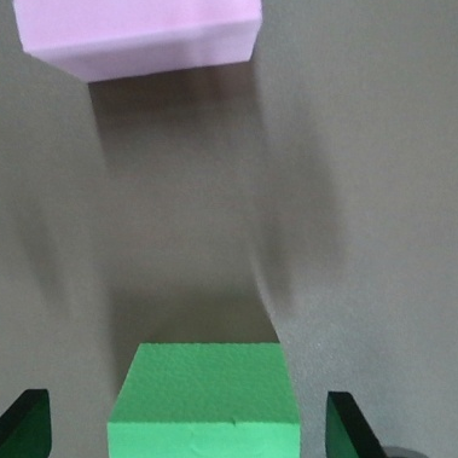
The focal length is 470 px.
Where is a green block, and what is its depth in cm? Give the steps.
Pixel: (204, 432)
Edge pixels: (108, 434), (299, 434)
Span in pixels = 299 − 108 = 191 px
True span ≈ 5.9 cm
Depth = focal length × true span ÷ span in pixels = 470 × 5.9 ÷ 191 = 14.5 cm
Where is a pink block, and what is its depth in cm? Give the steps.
Pixel: (105, 12)
Edge pixels: (16, 13), (260, 13)
Span in pixels = 260 − 16 = 244 px
True span ≈ 6.2 cm
Depth = focal length × true span ÷ span in pixels = 470 × 6.2 ÷ 244 = 11.9 cm
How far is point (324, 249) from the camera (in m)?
0.19
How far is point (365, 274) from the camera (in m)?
0.19
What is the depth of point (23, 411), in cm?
13.4
